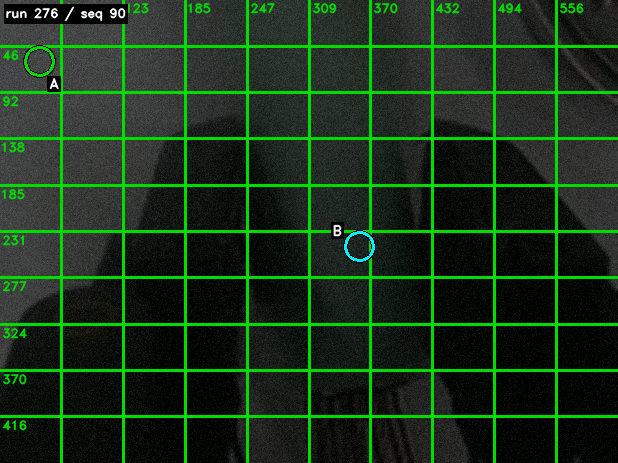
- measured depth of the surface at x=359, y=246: 9.4 cm
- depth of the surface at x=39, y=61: 11.9 cm
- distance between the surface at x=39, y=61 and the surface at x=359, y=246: 5.9 cm
